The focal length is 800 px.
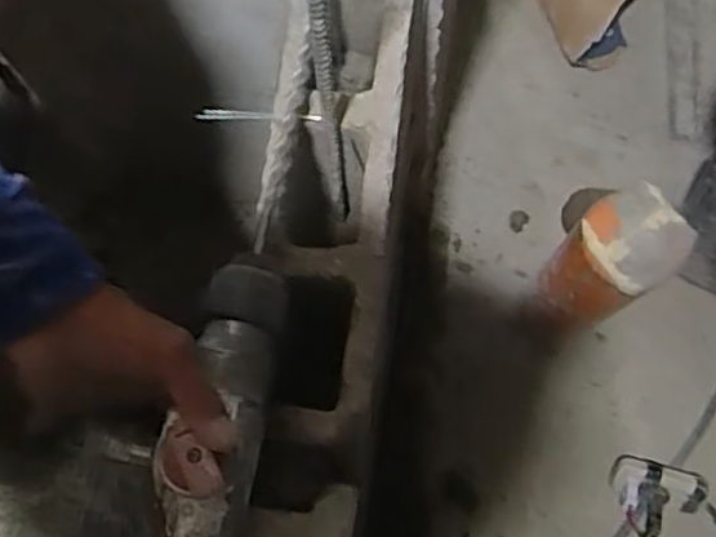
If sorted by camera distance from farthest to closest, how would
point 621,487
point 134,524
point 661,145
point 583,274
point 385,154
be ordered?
point 661,145, point 621,487, point 583,274, point 385,154, point 134,524

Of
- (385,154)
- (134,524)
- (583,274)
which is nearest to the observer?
(134,524)

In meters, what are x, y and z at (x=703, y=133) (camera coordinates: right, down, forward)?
(0.553, -0.215, 1.277)

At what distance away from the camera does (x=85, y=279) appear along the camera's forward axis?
421 mm

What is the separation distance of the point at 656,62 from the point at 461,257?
0.478m

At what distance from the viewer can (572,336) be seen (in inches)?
47.15

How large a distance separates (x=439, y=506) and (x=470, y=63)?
0.708 meters

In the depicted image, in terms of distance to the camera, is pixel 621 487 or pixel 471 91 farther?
pixel 471 91

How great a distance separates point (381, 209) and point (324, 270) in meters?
0.058

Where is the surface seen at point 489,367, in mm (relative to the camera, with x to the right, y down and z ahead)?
(196, 147, 1188)

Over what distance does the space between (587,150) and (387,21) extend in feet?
2.529

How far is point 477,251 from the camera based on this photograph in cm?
123.9

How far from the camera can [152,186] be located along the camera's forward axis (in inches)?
46.12

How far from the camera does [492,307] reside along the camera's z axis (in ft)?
3.961

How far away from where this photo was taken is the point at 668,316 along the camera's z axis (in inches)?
47.27

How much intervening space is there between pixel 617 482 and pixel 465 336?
0.294 metres

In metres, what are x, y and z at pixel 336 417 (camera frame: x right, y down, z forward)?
(-0.015, 0.100, 0.536)

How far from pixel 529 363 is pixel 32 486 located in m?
0.873

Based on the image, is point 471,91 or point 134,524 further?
point 471,91

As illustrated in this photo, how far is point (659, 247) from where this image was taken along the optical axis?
2.696 ft

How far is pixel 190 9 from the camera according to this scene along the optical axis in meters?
0.777

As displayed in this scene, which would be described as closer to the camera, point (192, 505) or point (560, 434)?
point (192, 505)

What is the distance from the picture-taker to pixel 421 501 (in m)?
1.160
